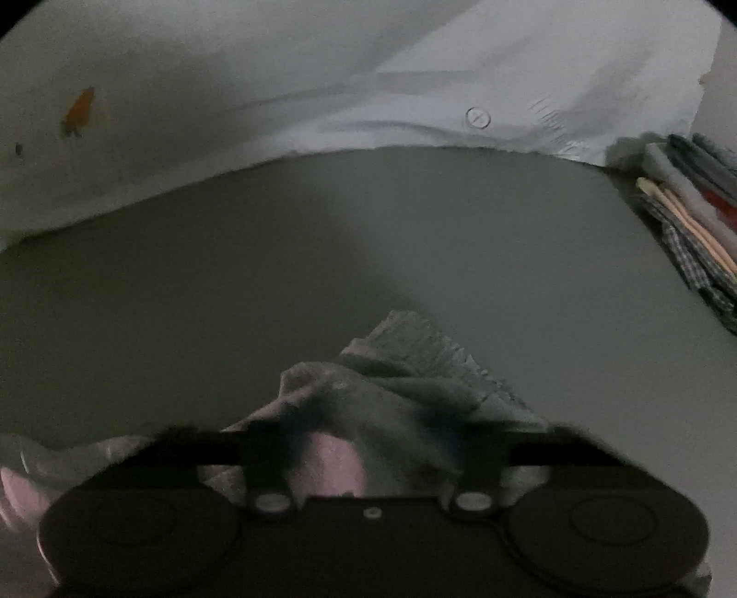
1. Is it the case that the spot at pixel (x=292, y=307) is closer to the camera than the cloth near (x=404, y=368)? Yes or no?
no
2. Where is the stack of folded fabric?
It is on the grey surface at the right, next to the white sheet-like backdrop.
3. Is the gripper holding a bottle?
No, there is no bottle in the gripper.
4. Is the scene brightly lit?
The lighting is dim, with shadows across the grey surface.
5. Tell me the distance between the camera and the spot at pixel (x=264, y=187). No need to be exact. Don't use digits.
three hundred ten millimetres
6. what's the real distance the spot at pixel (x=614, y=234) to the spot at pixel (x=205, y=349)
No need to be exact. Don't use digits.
three hundred eighty-one millimetres
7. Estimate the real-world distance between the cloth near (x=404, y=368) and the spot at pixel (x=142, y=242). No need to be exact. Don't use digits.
two hundred seventy-six millimetres
